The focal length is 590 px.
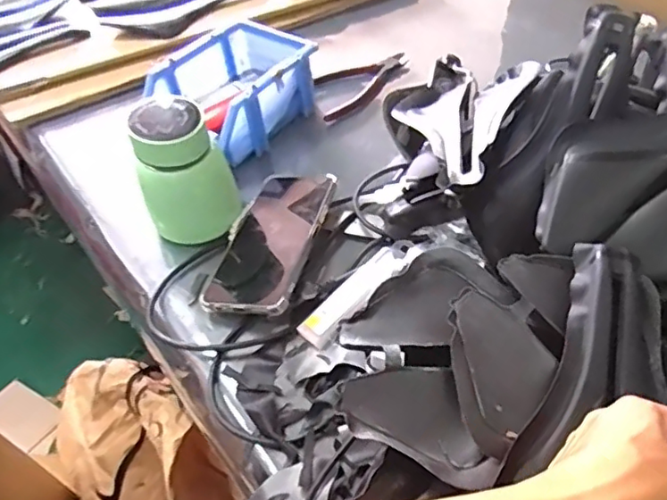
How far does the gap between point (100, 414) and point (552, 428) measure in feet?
3.32

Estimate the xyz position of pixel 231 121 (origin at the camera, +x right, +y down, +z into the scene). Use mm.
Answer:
(-97, -128, 616)

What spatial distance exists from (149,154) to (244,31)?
0.28 meters

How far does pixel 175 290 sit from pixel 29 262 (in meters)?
1.46

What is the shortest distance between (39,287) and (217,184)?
1.35 metres

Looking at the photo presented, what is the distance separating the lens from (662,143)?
0.41m

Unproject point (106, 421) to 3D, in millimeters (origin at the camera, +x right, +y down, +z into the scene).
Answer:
(-404, 317, 1160)

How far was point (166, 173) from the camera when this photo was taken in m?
0.54

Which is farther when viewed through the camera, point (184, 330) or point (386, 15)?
point (386, 15)

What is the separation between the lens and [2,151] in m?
1.99

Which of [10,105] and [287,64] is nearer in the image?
[287,64]

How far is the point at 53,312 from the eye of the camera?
5.474ft

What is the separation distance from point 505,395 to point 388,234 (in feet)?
0.73

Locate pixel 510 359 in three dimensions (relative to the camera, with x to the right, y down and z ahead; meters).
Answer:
(0.113, 0.070, 0.359)

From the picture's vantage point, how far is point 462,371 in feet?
1.17

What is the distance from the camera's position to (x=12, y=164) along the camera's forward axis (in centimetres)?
199.1

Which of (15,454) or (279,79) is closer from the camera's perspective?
(279,79)

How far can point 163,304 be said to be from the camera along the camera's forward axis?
21.21 inches

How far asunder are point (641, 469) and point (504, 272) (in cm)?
18.3

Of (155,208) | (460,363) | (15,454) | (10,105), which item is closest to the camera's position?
(460,363)

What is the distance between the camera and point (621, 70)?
16.31 inches

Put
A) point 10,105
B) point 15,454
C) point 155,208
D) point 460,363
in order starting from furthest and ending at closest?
point 15,454 > point 10,105 > point 155,208 > point 460,363

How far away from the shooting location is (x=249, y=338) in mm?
505
